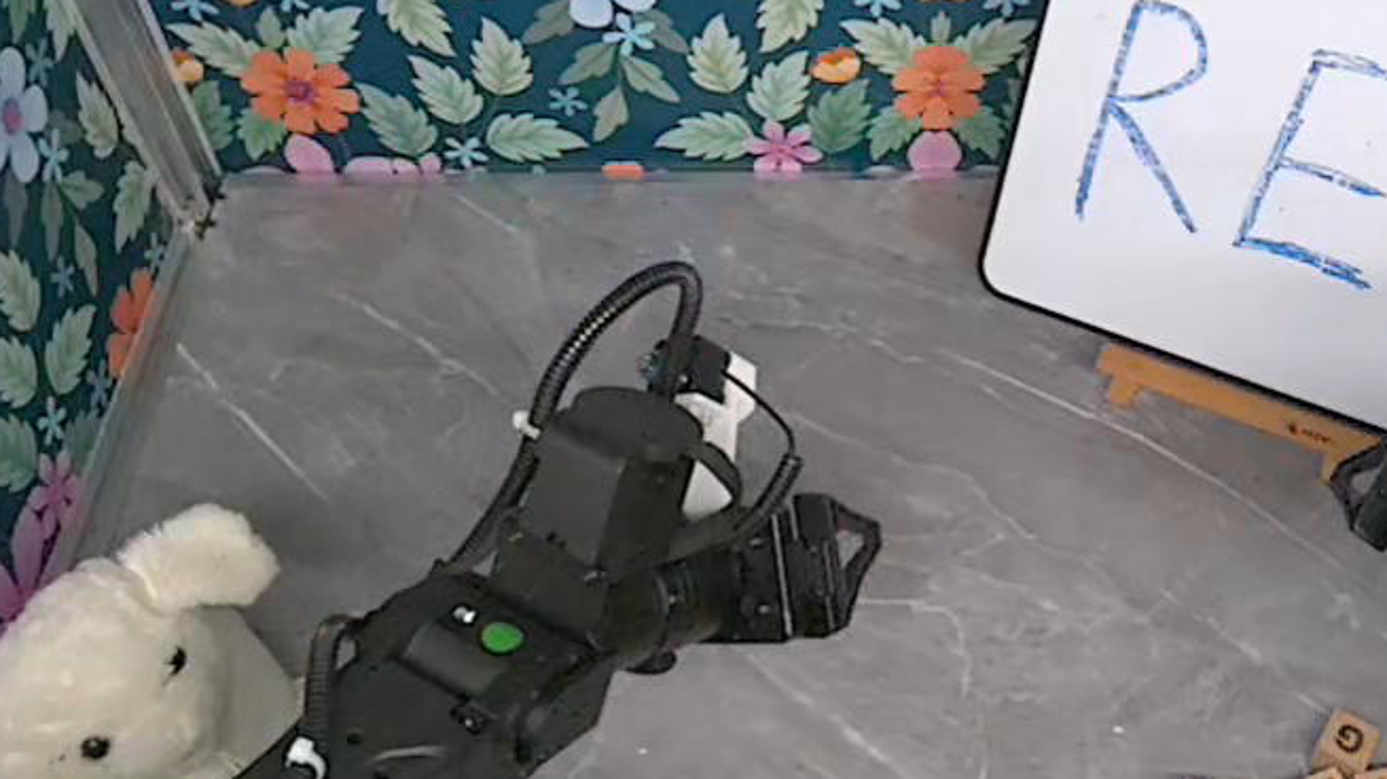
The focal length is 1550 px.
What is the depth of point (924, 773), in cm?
92.3
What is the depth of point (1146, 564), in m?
1.013
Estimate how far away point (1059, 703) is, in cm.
95.8
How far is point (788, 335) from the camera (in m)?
1.136
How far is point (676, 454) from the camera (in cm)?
63.4
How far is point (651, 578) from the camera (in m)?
0.680
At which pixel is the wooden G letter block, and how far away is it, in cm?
(1349, 735), 90.6 cm
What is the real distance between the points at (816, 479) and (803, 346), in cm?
10.9
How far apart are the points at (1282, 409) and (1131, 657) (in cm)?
19.5
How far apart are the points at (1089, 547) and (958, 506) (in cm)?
9.0
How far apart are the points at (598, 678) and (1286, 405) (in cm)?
57.3
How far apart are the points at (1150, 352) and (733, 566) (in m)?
0.429
